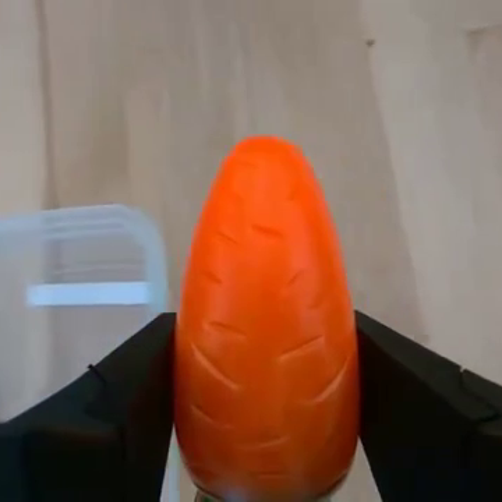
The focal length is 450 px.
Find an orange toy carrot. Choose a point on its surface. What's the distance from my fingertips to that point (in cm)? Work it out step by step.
Where the fingertips would meet: at (259, 329), depth: about 10.9 cm
Orange toy carrot: at (267, 360), depth: about 7.4 cm
Ahead = object depth - fingertip depth = 7.4 - 10.9 = -3.5 cm
Right of the fingertips: about -0.2 cm
Down from the fingertips: about -0.1 cm
Straight-line distance = sqrt(ahead^2 + right^2 + down^2) = sqrt((-3.5)^2 + (-0.2)^2 + (-0.1)^2) = 3.5 cm
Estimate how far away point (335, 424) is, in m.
0.075
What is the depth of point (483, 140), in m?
0.211
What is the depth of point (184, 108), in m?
0.248
